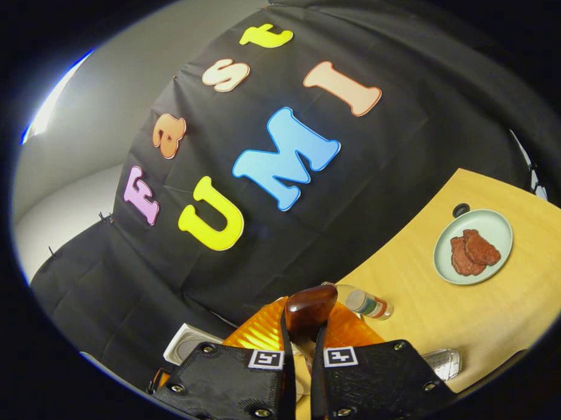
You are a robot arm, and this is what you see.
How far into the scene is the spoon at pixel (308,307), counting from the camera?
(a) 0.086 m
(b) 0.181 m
(a) 0.086 m
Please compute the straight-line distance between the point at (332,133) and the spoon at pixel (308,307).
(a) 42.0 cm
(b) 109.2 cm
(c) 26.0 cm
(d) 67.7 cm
(d) 67.7 cm
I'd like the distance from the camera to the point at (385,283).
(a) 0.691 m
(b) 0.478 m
(b) 0.478 m
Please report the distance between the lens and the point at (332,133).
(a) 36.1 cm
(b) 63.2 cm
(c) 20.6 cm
(b) 63.2 cm
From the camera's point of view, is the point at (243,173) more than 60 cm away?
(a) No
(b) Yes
(b) Yes
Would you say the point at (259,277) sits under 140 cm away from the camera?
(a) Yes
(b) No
(a) Yes
